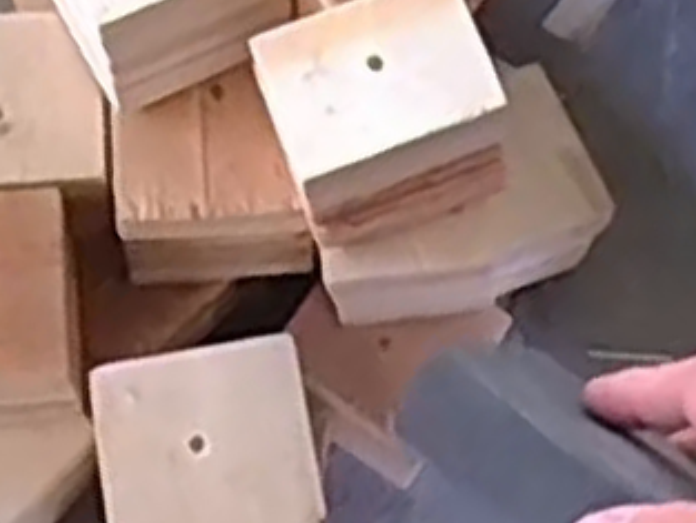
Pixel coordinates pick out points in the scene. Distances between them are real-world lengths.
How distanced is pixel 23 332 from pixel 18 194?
64 mm

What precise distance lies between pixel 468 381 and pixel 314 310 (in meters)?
0.288

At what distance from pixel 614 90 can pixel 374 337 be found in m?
0.245

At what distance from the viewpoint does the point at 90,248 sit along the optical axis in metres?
0.739

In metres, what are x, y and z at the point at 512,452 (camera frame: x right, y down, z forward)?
(0.049, 0.057, 0.456)

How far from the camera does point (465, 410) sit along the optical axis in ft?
1.512

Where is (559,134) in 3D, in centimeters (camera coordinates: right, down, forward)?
(10.9, -6.5, 77.8)

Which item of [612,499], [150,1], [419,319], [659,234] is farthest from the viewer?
[659,234]

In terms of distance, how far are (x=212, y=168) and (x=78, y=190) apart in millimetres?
64

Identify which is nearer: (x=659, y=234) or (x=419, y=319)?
(x=419, y=319)

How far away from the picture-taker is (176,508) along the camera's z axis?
65.8cm

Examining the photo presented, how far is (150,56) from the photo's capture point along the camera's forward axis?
670 mm

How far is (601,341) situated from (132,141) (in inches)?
11.45

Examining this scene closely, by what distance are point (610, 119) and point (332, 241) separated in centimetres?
27.3

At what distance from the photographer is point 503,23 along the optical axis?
2.959 feet

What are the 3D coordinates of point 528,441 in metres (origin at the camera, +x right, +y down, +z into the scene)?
(0.054, 0.054, 0.456)

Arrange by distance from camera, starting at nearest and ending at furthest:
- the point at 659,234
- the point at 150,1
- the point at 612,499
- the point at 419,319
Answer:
the point at 612,499, the point at 150,1, the point at 419,319, the point at 659,234

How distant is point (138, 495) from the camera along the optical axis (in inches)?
26.07

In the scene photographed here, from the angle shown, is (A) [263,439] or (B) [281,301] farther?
(B) [281,301]

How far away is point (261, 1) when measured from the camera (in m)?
0.688

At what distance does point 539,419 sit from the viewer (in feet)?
1.515

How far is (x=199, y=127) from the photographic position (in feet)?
2.331

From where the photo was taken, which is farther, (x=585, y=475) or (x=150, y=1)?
(x=150, y=1)
